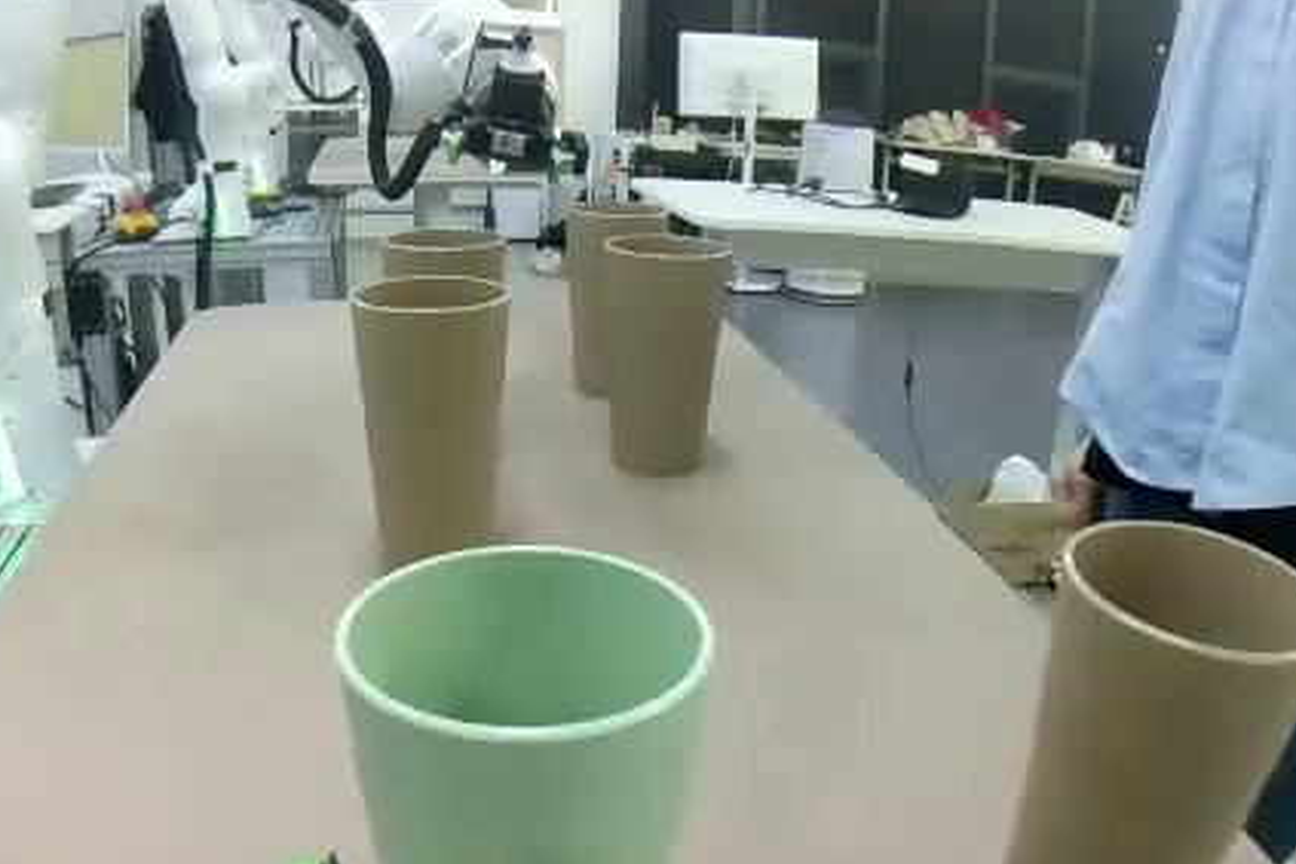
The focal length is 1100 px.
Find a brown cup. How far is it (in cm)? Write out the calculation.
Location: (666, 280)
Opposite edges: (606, 350), (716, 361)
Size in pixels = sqrt((716 - 606)^2 + (361 - 350)^2) = 111 px
Physical size ≈ 7.6 cm
Distance from the camera = focal length * physical size / size in pixels = 1100 * 7.6 / 111 = 75.3 cm
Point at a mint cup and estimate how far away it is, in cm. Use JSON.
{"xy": [522, 684], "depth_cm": 30.3}
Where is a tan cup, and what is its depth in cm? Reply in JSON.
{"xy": [1205, 709], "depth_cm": 25.2}
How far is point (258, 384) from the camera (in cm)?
96.5
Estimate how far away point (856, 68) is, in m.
5.96
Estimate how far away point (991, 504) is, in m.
2.48
